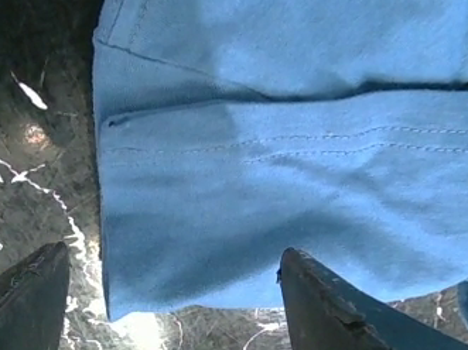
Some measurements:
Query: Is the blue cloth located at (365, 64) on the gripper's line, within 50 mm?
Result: No.
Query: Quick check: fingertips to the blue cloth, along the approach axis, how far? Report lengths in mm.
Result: 46
